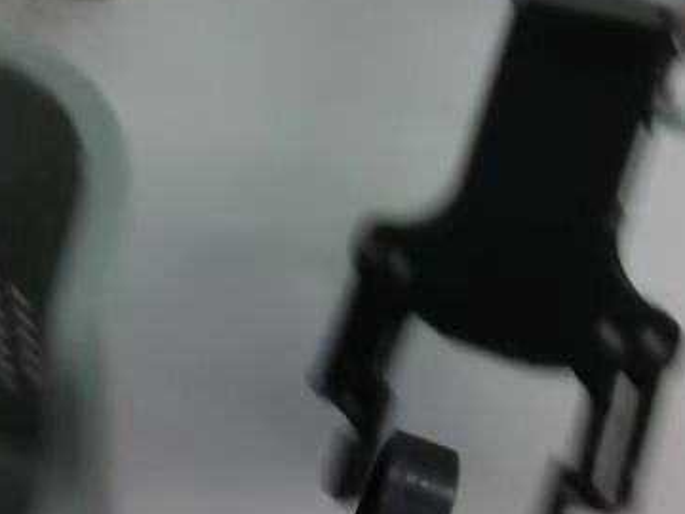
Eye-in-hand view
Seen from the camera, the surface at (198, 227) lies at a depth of 18.9in.
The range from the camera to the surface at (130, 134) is 19.8in.
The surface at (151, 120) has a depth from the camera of 20.0in.
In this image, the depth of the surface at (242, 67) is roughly 21.0in.
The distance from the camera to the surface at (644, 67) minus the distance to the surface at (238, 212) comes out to -7.5in.
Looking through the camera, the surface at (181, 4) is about 21.7in away.
